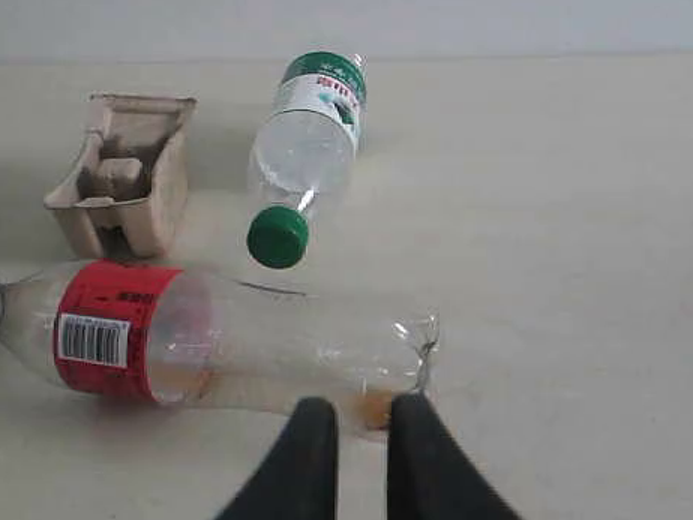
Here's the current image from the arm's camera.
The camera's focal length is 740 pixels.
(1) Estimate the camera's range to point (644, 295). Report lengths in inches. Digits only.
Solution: 15.4
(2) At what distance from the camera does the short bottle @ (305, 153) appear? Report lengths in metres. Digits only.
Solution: 0.448
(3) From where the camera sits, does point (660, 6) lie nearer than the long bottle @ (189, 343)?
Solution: No
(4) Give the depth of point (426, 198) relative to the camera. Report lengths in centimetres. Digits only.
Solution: 48.0
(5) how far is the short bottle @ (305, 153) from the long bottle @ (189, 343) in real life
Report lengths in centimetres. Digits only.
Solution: 15.0
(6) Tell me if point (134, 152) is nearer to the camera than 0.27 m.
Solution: No
